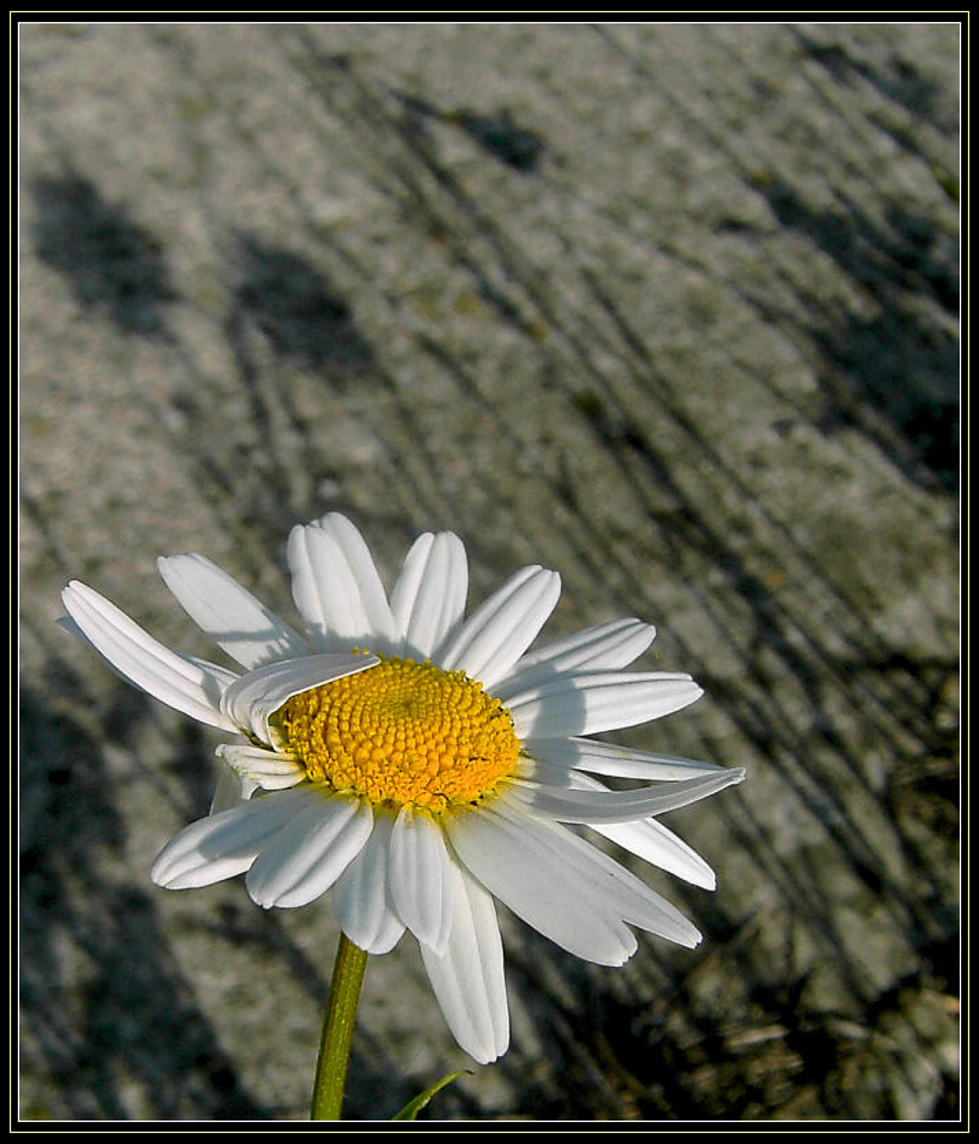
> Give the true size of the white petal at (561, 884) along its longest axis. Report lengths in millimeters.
17 mm.
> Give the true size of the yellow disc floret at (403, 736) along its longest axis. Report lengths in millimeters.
16 mm.
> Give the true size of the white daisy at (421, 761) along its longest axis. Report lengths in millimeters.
47 mm.
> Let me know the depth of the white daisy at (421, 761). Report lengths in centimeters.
12.6 cm.
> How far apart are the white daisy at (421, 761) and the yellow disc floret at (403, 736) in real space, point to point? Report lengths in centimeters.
0.2 cm.
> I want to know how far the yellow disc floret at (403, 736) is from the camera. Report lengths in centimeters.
12.6 cm.
